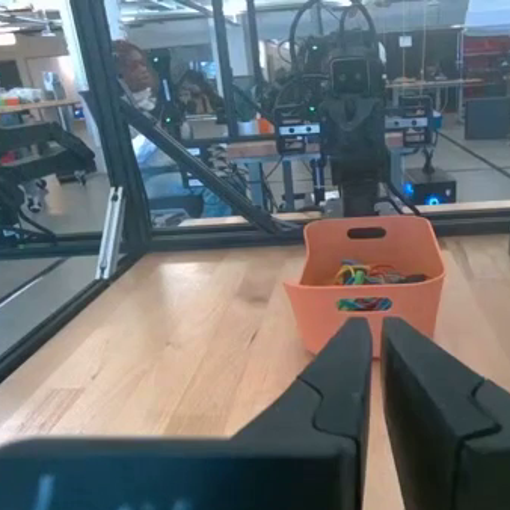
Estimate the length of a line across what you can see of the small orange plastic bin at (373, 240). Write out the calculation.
True span ≈ 13.0 cm
Edges: (287, 291), (442, 283)
Apparent span = √((442 - 287)² + (291 - 283)²) = 155 px
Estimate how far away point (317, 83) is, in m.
0.58
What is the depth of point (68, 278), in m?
0.73
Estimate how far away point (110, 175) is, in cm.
72.2
